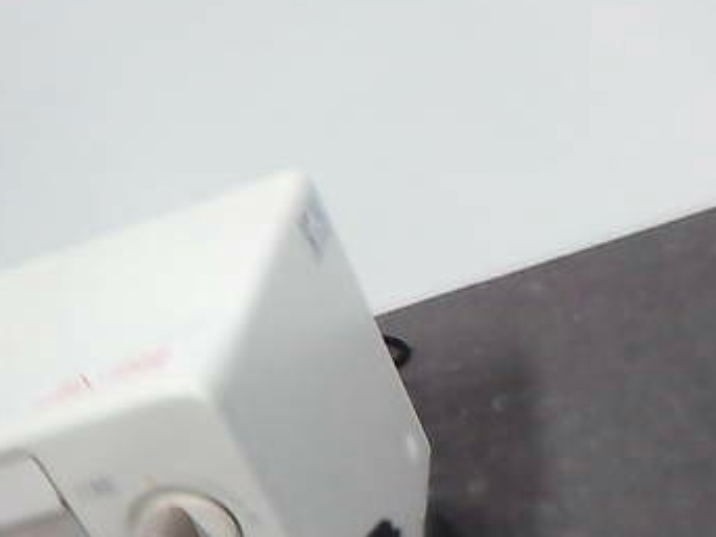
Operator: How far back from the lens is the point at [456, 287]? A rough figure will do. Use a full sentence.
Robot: The estimated depth of the point at [456, 287] from the camera is 777mm.
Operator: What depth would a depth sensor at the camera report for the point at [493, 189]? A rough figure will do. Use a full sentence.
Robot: In camera coordinates, the point at [493, 189] has a depth of 738mm.
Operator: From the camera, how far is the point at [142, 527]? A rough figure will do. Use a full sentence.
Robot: Seen from the camera, the point at [142, 527] lies at a depth of 304mm.
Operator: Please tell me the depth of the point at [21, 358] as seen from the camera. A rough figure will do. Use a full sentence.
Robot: The z-distance from the camera to the point at [21, 358] is 366mm.
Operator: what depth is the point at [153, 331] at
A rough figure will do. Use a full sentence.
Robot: From where the picture was taken, the point at [153, 331] is about 338mm away.
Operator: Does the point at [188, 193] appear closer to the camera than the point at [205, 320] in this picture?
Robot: no
